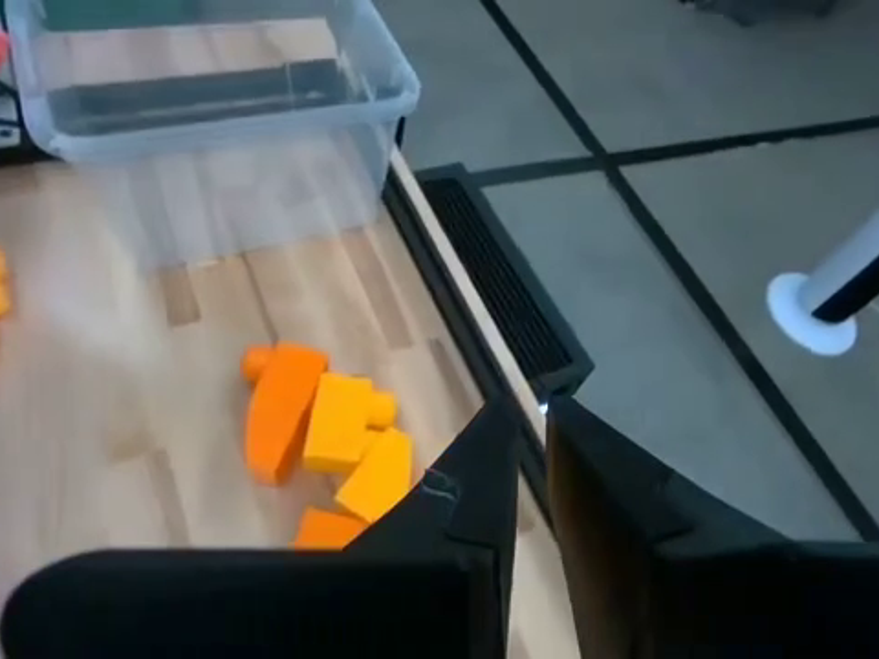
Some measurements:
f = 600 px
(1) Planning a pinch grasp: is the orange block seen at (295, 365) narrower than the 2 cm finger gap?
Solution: no
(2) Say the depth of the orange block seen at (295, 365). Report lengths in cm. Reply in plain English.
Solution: The camera sees the orange block seen at (295, 365) at a depth of 43.2 cm.
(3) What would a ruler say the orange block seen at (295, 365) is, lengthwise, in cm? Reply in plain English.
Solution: End to end, the orange block seen at (295, 365) spans about 9.9 cm.
